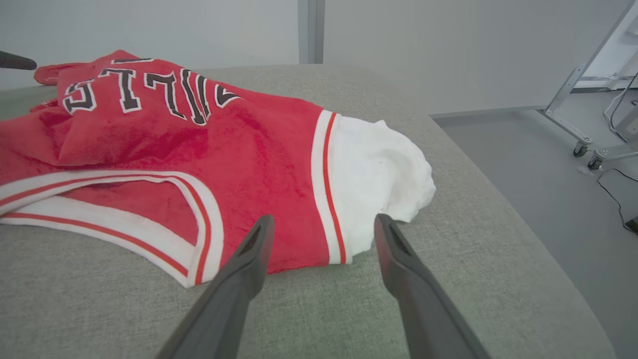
**What's the camera's distance to point (288,345)?**
Approximately 14.3 centimeters.

**nearer the camera? point (91,259) or point (155,161)**
Point (91,259).

**Given point (227,168) and point (580,33), return the one farther from the camera.**
Point (580,33).

**Tell me the distance from the camera to point (236,143).**
Approximately 20.7 centimeters.

**Tell me if point (306,138) is nearer to the camera than 50 centimeters. Write 1 for yes and 0 for no.**
1

